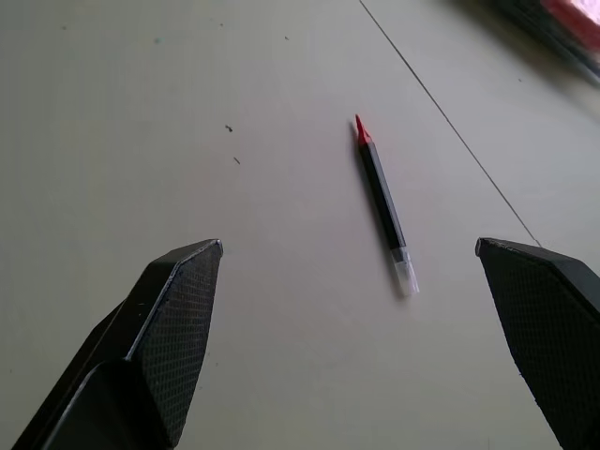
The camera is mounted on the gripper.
Between the marker seen at (382,202) and point (494,151), what's closest to the camera?
=> The marker seen at (382,202).
Depth check: which is nearer the camera, point (425,52) or point (168,308)?
=> Point (168,308).
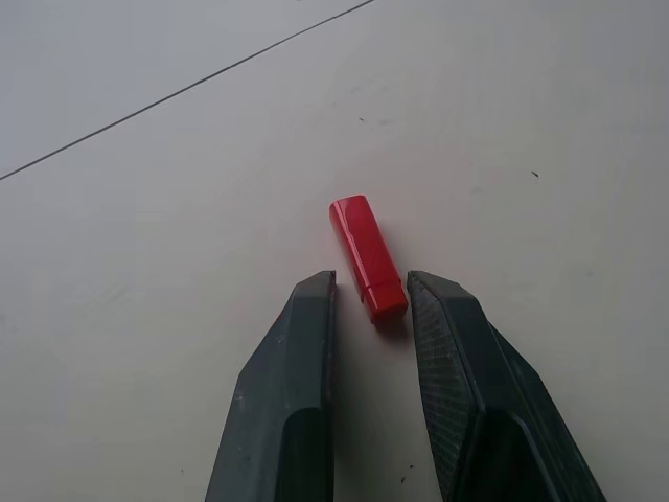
Between point (245,373) and the cap seen at (366,257), what's closest to the camera?
=> Point (245,373).
Depth check: which is nearer the camera, point (433,397) or point (350,141)?
=> Point (433,397).
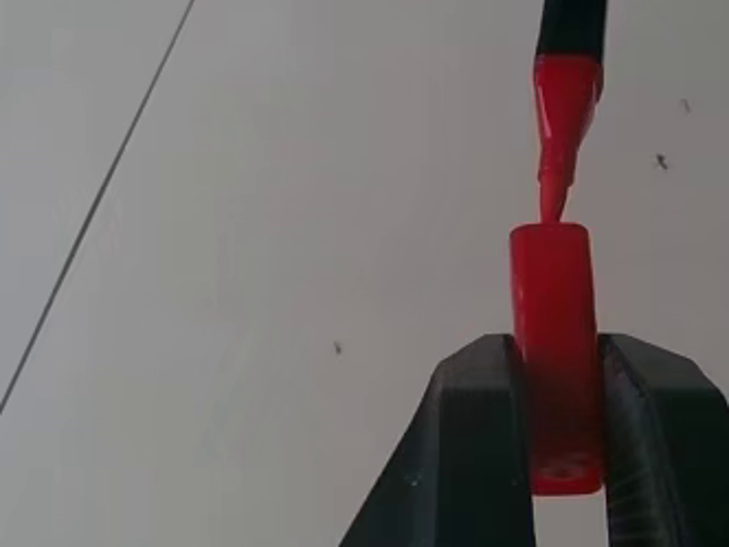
Between the red cap seen at (556,341) and point (345,165), what's closest to the camera?
=> The red cap seen at (556,341).
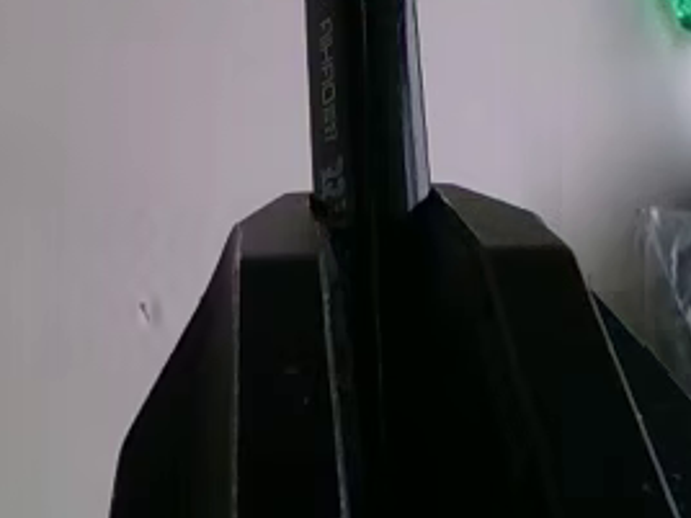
Between point (290,436) and point (328,197), what's closest to the camera?
=> Point (290,436).
